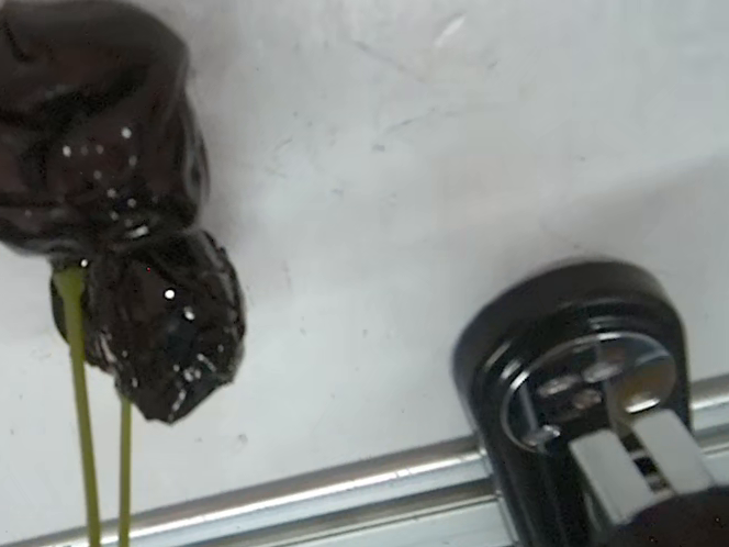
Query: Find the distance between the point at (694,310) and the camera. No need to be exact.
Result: approximately 158 mm
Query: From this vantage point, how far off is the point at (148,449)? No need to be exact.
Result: approximately 143 mm
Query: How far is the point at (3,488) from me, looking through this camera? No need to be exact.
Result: approximately 139 mm
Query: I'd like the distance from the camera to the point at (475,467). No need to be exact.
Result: approximately 172 mm
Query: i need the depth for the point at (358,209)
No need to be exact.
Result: approximately 119 mm
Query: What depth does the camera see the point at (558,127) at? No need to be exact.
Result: approximately 121 mm
